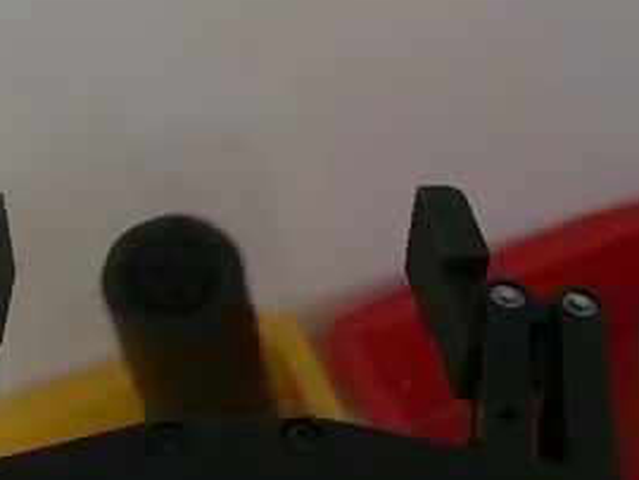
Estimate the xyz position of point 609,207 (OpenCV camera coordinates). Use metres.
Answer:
(0.118, -0.014, 0.406)

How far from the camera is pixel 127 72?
11.84 inches

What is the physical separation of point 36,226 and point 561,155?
202 mm

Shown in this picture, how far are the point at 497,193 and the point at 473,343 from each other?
0.233m

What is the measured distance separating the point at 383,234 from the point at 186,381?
133 millimetres

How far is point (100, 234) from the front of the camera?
1.121 ft

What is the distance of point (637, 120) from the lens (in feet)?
1.240

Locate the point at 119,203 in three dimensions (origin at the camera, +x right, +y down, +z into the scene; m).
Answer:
(-0.072, -0.013, 0.335)

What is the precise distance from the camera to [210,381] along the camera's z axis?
270 millimetres

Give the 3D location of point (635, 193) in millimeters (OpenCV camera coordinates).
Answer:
(128, -20, 404)

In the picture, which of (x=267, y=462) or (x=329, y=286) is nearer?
(x=267, y=462)

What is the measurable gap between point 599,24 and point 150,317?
7.73 inches

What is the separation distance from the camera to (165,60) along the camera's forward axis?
0.302 m

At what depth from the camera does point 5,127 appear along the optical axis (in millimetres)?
300

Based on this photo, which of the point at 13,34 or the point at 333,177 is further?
the point at 333,177

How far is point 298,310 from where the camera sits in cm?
39.4

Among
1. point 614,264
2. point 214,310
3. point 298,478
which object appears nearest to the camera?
point 298,478

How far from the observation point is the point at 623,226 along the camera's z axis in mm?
399

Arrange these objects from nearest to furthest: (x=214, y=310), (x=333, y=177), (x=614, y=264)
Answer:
(x=214, y=310) < (x=333, y=177) < (x=614, y=264)

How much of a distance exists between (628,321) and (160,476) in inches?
13.57

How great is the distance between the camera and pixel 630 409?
1.341ft

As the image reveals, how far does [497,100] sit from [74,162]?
0.154 meters

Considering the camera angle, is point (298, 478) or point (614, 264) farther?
point (614, 264)
